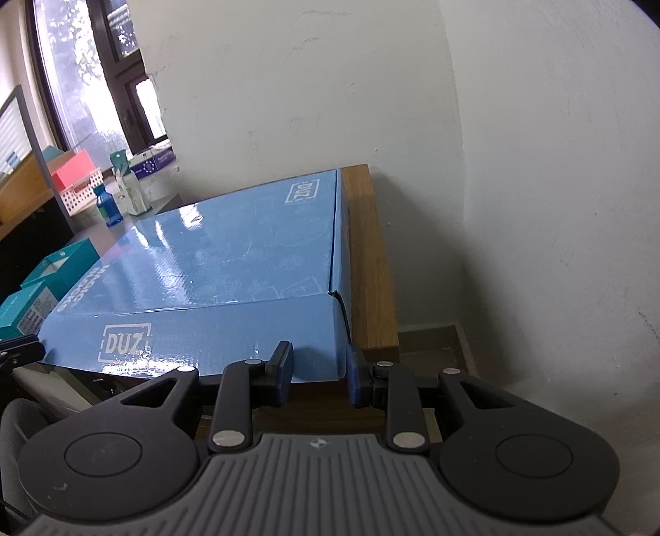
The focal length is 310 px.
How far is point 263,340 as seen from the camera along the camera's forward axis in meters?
0.173

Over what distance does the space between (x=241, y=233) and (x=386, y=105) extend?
38.8cm

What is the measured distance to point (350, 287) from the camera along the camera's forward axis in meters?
0.244

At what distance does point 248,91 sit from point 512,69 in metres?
0.441

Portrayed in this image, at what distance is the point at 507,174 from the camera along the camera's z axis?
35.8cm

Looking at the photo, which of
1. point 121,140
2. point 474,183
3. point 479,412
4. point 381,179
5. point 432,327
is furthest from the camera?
point 121,140

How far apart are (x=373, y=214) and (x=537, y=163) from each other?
0.215 meters

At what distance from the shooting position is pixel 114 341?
0.197 m

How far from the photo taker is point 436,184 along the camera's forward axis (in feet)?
1.858

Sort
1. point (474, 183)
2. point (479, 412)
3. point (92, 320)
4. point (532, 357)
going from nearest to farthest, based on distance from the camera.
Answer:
point (479, 412)
point (92, 320)
point (532, 357)
point (474, 183)

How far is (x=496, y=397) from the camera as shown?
69 mm

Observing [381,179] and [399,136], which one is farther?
[381,179]

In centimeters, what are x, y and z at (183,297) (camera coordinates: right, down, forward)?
(-10.8, 1.5, 21.5)

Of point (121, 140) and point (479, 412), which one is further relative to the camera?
point (121, 140)

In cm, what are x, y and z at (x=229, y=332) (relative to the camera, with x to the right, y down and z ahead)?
(-5.9, 3.4, 18.1)

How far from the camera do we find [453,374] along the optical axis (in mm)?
84

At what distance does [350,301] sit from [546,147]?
0.266 metres

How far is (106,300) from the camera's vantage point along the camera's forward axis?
0.239 metres

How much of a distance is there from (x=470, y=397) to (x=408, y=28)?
56.7 cm

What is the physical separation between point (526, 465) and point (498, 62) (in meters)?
0.423

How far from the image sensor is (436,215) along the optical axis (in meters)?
0.608

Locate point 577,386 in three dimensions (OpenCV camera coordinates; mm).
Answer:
(275, 118, 233)

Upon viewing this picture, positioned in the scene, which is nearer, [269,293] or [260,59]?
[269,293]
